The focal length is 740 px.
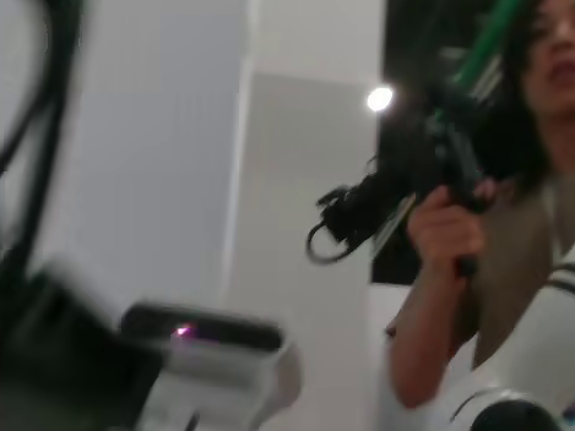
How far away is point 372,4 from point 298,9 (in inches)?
8.69

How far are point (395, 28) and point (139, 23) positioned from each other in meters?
3.920

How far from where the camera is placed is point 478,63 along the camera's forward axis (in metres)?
3.603

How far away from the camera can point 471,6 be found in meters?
4.265

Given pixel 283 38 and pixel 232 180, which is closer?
pixel 232 180

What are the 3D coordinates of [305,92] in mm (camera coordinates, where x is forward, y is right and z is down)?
(2088, 51, -344)

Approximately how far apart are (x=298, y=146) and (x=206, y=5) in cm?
116.3

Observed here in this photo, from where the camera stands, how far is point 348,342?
188.9 centimetres

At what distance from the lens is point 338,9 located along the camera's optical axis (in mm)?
2177

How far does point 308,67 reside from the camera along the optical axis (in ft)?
6.920

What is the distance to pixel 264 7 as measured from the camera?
214.2 centimetres

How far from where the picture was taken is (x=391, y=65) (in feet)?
15.915

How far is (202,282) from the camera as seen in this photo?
764 mm

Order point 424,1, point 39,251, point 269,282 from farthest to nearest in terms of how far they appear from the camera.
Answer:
point 424,1, point 269,282, point 39,251

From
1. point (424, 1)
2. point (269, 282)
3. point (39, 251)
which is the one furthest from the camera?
point (424, 1)

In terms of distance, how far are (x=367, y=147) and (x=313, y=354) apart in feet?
1.943

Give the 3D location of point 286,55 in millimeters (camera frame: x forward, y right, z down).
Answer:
(2111, -3, -449)

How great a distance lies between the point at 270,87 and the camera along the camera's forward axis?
207.8cm

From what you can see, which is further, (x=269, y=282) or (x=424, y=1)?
(x=424, y=1)

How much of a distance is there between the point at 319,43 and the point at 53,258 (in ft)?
4.969

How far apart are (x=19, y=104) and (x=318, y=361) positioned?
1.212 meters

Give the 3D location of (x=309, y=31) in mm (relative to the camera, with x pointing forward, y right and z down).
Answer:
(2144, 63, -526)

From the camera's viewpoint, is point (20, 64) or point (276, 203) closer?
point (20, 64)
